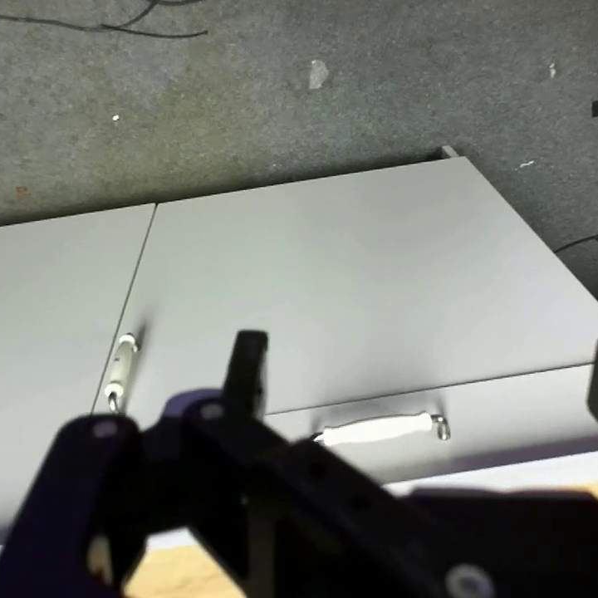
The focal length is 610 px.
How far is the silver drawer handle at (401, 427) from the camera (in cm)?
59.1
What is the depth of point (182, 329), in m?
0.809
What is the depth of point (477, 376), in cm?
65.8
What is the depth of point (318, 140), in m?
1.314
